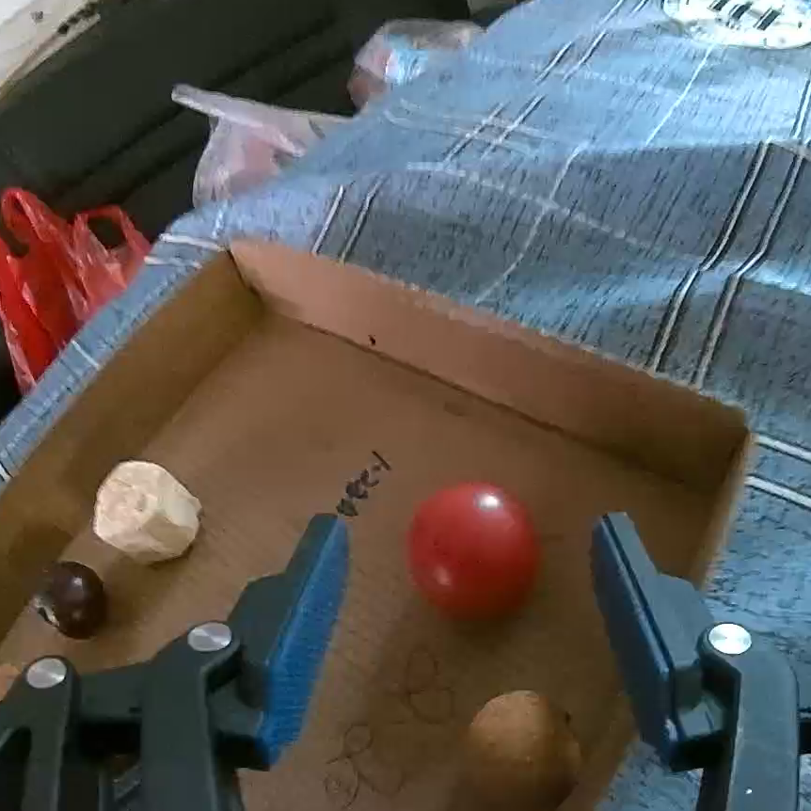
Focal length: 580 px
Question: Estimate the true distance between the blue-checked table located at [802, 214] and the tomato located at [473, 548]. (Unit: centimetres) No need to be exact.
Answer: ~18 centimetres

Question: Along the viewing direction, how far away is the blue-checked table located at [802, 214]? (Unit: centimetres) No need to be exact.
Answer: ~19 centimetres

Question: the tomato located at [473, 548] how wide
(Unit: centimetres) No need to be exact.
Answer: ~3 centimetres

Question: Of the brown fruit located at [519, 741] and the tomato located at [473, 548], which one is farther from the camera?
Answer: the tomato

